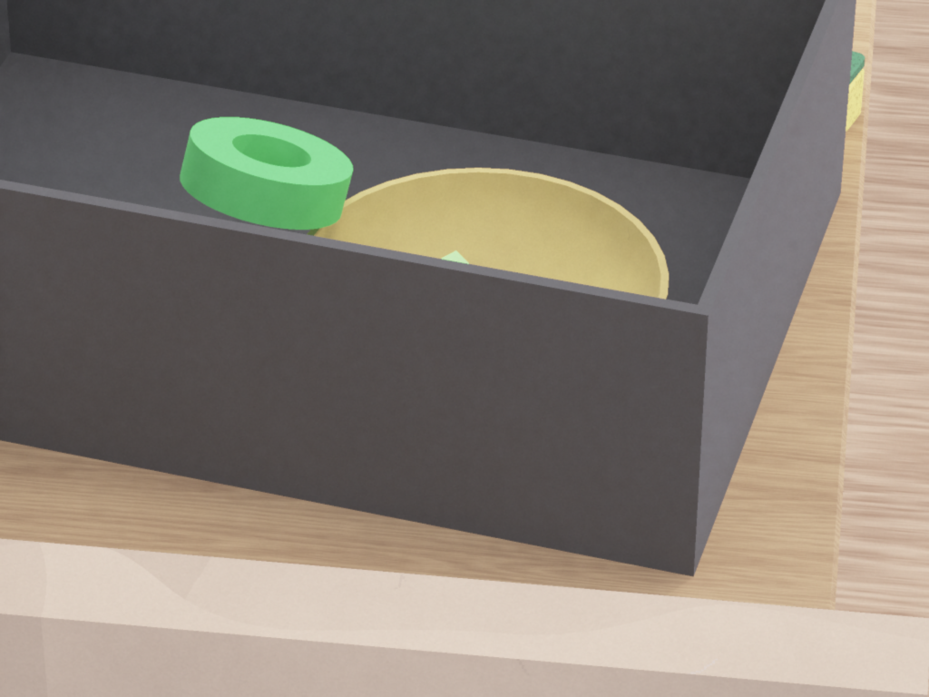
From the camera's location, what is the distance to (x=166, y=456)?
140.0 centimetres

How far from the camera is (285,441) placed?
1378mm

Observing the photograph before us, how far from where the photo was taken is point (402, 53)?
157.5 centimetres

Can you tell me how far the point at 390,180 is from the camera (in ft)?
5.112

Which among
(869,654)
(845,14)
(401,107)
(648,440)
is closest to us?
(869,654)

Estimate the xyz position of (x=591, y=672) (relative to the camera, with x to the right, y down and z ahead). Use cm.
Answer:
(2.2, 5.6, 63.8)

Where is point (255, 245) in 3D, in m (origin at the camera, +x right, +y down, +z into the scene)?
(-0.075, -0.037, 1.327)

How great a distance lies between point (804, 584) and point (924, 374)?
1.598 m

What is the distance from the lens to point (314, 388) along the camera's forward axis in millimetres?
1359

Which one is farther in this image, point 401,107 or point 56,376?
point 401,107

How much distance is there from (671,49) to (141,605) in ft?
2.993

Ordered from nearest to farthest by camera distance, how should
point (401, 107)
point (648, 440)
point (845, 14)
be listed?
point (648, 440), point (845, 14), point (401, 107)

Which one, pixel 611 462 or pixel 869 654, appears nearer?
pixel 869 654

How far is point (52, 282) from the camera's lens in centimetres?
136.6

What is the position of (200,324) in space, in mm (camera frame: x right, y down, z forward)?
(-97, -9, 1357)

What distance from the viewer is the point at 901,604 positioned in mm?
2711

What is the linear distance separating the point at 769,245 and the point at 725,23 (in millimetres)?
158

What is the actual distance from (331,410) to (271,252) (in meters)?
0.071

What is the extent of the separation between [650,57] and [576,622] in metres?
0.911

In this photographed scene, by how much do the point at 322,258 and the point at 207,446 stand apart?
0.108 meters

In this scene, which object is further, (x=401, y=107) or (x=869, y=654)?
(x=401, y=107)

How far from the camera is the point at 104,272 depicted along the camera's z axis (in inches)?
53.36

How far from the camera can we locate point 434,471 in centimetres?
136.5
